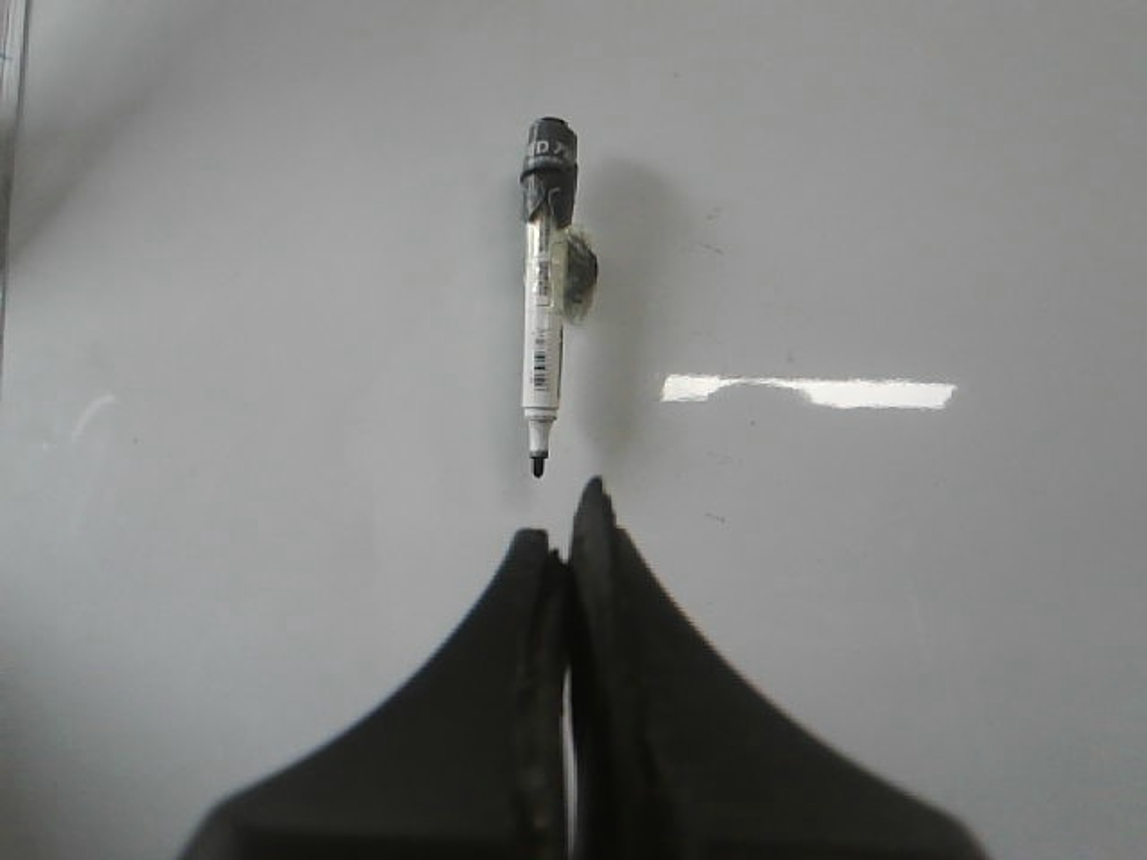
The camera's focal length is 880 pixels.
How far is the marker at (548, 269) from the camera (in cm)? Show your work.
Real span ≈ 12.2 cm
Endpoints: (548, 119), (548, 447)
Apparent span = 447 - 119 = 328 px
Depth = focal length · real span / apparent span = 880 · 12.2 / 328 = 32.7 cm
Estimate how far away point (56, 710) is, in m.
0.340
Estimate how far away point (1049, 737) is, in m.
0.335
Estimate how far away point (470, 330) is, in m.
0.359
